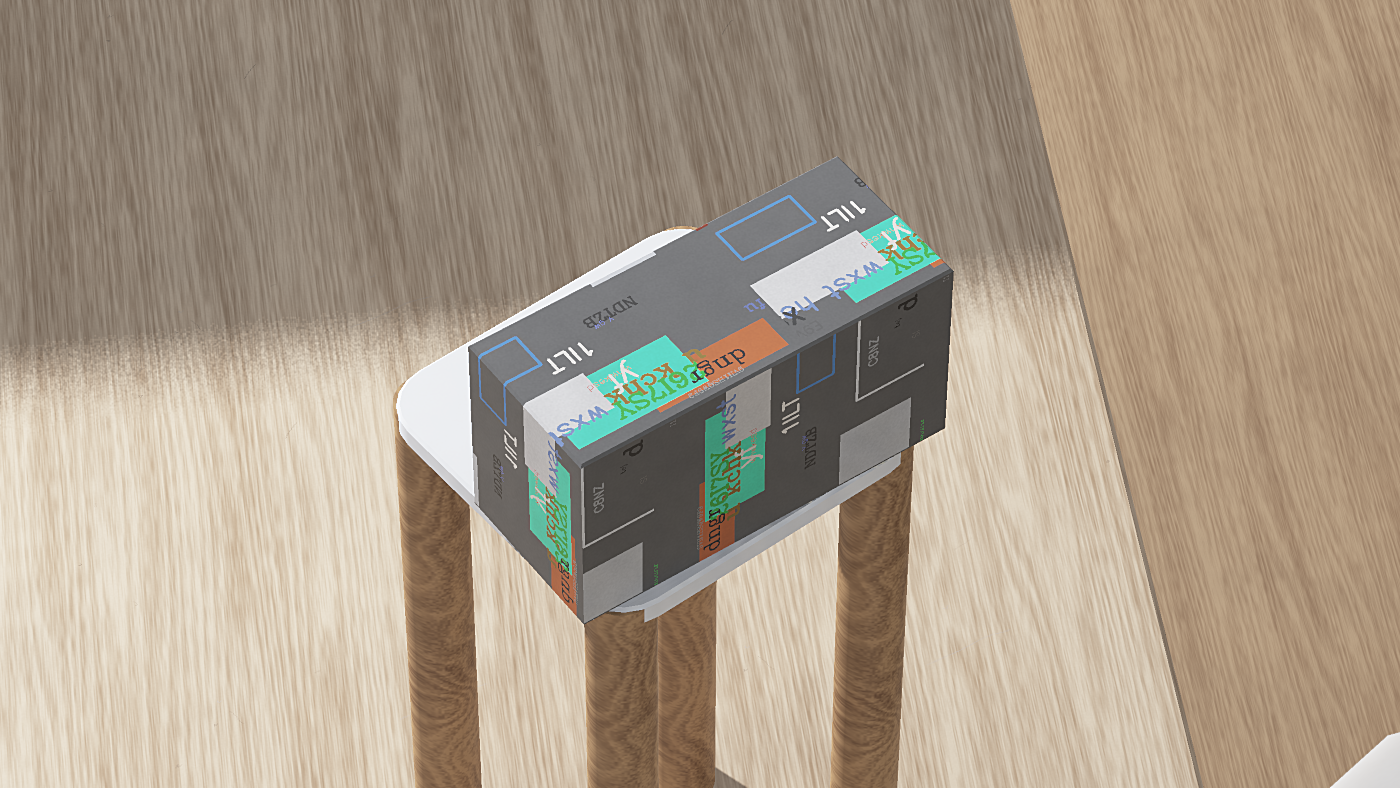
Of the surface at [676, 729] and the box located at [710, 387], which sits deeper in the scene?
the surface at [676, 729]
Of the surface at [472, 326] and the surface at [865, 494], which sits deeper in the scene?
the surface at [472, 326]
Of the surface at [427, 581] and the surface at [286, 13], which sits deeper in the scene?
the surface at [286, 13]
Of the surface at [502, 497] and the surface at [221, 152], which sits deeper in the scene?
the surface at [221, 152]
